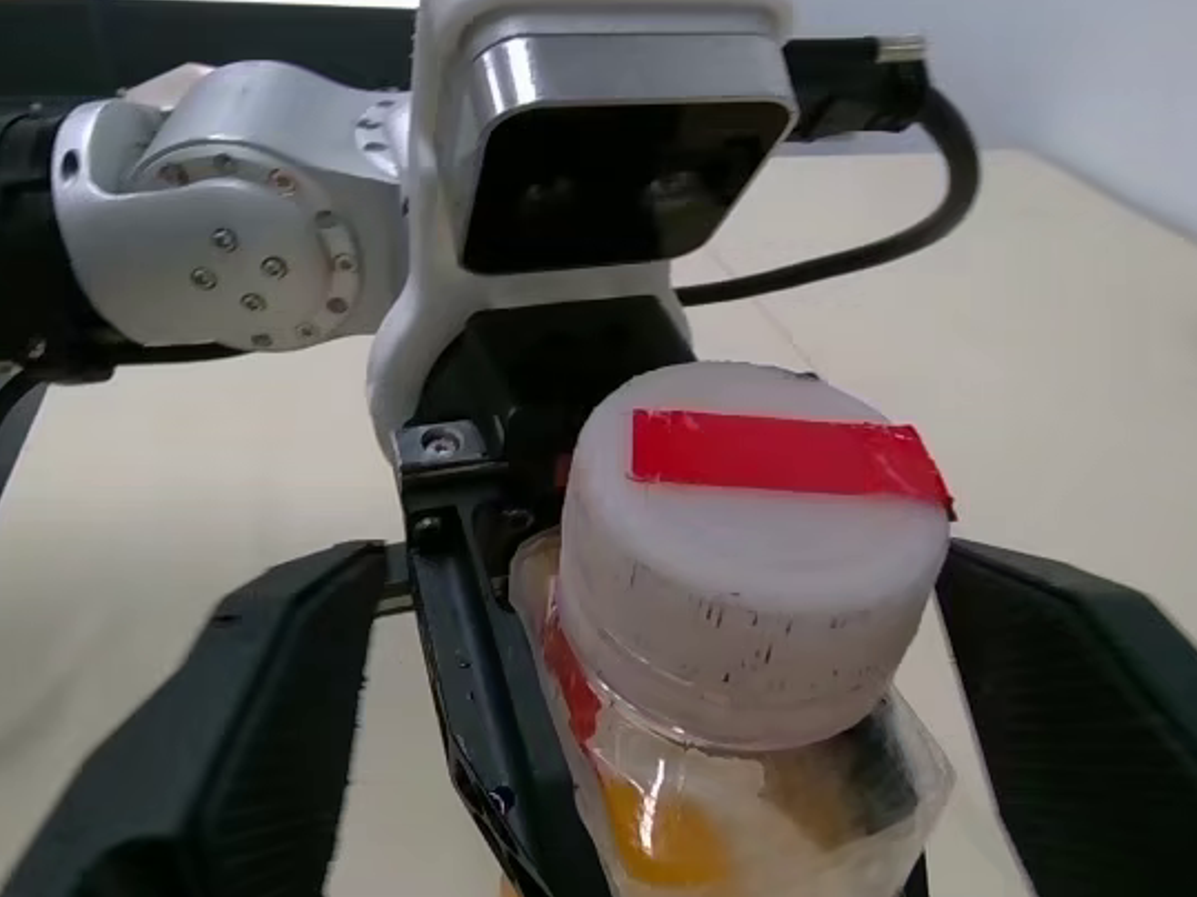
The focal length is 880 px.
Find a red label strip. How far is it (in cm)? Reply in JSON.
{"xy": [680, 447], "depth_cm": 9.6}
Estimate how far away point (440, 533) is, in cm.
13.1
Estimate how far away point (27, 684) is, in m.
0.281
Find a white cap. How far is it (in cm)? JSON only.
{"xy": [749, 618], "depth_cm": 8.5}
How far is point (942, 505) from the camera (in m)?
0.095
